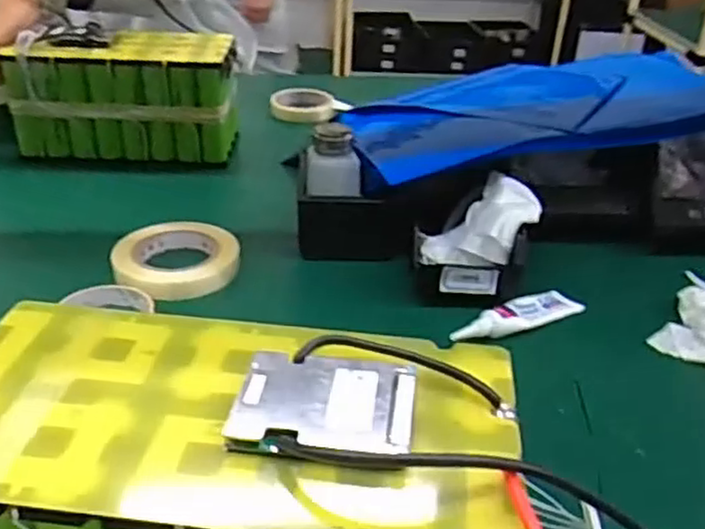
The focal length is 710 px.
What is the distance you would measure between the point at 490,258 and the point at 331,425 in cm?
39.3

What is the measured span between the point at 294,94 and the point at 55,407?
82.7cm

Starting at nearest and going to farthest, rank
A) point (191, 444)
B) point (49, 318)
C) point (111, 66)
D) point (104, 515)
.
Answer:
point (104, 515), point (191, 444), point (49, 318), point (111, 66)

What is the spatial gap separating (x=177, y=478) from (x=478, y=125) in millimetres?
549

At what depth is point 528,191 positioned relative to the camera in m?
0.691

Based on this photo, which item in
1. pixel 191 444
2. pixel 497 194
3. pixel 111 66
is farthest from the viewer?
pixel 111 66

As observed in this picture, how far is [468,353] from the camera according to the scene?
1.232 ft

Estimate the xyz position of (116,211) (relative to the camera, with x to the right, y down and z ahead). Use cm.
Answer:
(-32.1, -7.2, 96.2)

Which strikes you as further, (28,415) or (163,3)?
(163,3)

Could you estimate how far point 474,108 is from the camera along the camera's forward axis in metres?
0.791

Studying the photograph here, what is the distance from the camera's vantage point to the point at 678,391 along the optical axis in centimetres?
59.0

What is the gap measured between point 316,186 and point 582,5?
6.794ft

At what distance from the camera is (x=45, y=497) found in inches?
11.25

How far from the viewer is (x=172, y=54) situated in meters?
0.863

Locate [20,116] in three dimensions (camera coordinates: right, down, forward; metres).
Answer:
(-0.414, -0.184, 0.882)

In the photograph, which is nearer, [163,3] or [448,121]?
[448,121]

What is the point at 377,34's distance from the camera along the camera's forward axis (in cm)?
275.8

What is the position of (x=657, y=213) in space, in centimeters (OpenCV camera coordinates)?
(30.3, -5.0, 70.3)

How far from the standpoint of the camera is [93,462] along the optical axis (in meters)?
0.302

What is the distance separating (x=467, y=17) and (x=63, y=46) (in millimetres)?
2199

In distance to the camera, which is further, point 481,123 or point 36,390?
point 481,123

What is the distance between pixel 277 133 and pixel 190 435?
828 mm

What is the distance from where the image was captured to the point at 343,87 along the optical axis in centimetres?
132.4
